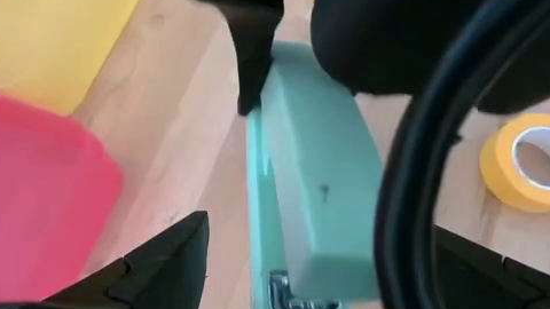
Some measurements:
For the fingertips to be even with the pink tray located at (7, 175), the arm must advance 17.4cm.
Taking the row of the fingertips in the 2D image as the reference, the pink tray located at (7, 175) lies above it.
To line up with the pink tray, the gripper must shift left.
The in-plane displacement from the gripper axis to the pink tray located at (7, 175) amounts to 21.3cm left and 5.8cm down.
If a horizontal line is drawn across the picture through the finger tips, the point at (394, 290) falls below it.
